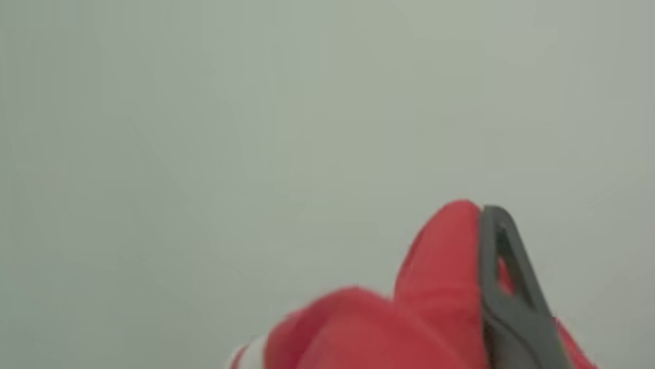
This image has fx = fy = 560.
### Which has the larger depth value, the spot at (257, 307) or the spot at (587, 191)?
The spot at (257, 307), I'd say.

### I'd like the distance from the camera to the spot at (63, 336).
The camera is 0.750 metres from the spot at (63, 336).

### What's the depth to the spot at (175, 147)?
About 0.673 metres from the camera.

### The spot at (46, 78) is how far from the camera?
Approximately 0.701 metres.

### Is the spot at (16, 42) out past 1.4 metres from the camera?
no

